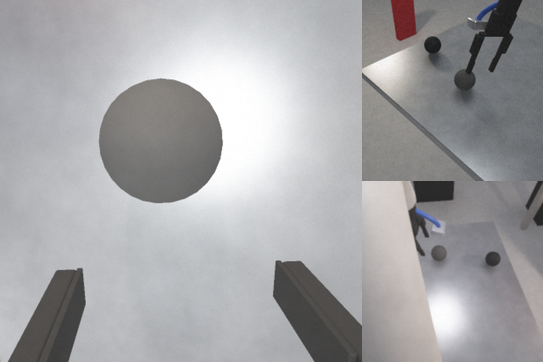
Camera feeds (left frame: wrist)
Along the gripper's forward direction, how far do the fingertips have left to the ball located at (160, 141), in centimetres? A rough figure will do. About 3 cm.
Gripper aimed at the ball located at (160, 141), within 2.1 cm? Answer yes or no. No.
